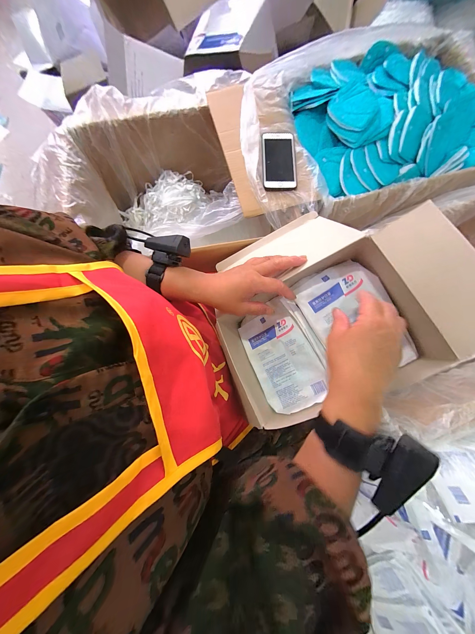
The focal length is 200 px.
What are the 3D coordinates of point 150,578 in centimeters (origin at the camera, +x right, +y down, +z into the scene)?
(-5.8, 17.6, 13.7)

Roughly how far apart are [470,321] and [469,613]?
0.544m

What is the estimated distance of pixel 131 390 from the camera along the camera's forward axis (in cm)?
17.2

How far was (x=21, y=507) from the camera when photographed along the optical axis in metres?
0.111

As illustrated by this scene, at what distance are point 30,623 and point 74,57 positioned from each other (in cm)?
190.9

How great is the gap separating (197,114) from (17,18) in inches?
56.28

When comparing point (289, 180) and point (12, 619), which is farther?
point (289, 180)

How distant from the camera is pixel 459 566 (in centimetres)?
35.4

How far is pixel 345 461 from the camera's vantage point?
19.3cm

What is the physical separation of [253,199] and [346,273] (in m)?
0.291

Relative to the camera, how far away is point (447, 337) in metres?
0.246

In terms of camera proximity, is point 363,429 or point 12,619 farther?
point 363,429

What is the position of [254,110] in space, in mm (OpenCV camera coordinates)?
(42, -501, 496)

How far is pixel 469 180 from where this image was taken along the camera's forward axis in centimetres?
52.9

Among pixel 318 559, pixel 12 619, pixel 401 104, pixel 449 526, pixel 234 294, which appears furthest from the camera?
pixel 401 104

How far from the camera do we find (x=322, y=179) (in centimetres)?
49.1

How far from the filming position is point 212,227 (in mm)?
501

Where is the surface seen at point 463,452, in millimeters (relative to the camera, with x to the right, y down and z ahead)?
(450, 269, 405)

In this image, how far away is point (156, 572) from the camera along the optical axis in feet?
0.464

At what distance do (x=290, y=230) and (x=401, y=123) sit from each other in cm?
39.9

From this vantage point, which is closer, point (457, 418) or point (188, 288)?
point (188, 288)

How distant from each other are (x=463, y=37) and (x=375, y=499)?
117.3cm

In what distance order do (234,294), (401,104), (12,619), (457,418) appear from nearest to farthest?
1. (12,619)
2. (234,294)
3. (457,418)
4. (401,104)
